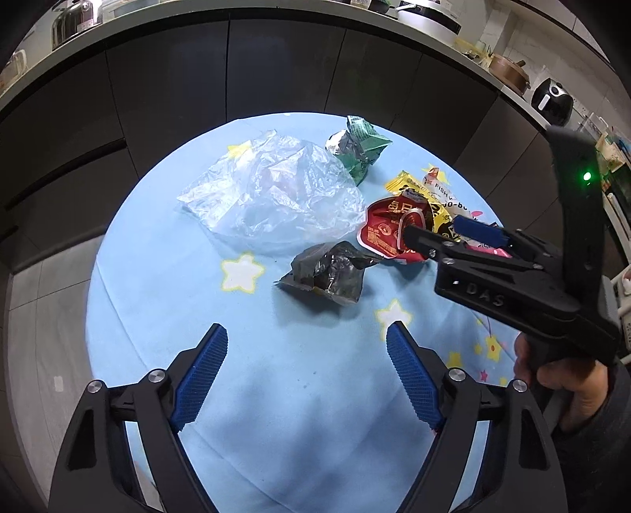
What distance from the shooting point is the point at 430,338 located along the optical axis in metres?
0.195

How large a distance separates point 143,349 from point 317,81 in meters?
0.817

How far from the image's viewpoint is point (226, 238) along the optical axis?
20.9cm

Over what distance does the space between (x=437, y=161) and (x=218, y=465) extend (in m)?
0.491

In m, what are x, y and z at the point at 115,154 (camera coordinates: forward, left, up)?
(0.526, 0.620, 0.352)

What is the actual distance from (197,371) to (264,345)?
0.094 m

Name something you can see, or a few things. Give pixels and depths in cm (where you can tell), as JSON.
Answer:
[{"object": "light blue star cloth", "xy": [299, 394], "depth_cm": 15.7}, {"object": "green wrapper", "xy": [361, 148], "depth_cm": 25.4}, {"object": "clear plastic bag", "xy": [272, 193]}, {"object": "dark crumpled wrapper", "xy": [329, 272], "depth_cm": 16.2}]

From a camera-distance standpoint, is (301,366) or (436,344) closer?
(301,366)

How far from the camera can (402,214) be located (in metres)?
0.234

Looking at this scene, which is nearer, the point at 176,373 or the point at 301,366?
the point at 176,373

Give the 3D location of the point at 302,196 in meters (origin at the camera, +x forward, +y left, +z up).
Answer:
(0.202, 0.006, 0.059)

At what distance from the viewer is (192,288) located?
0.181 metres

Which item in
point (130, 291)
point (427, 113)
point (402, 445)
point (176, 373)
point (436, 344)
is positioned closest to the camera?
point (176, 373)

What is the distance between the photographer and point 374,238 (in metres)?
0.222

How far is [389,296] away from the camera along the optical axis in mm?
210

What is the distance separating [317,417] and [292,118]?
1.268 feet

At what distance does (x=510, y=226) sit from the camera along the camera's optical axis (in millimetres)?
1032

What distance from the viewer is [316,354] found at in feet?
0.572
